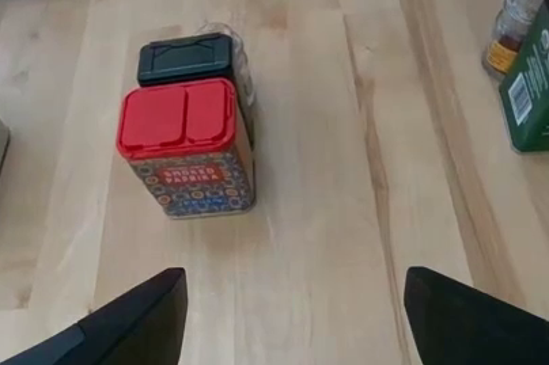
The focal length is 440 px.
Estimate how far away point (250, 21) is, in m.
0.378
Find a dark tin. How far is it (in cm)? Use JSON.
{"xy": [188, 60], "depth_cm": 25.4}
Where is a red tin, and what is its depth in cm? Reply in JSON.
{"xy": [184, 144], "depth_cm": 23.2}
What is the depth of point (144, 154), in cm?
23.4
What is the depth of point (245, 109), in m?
0.290
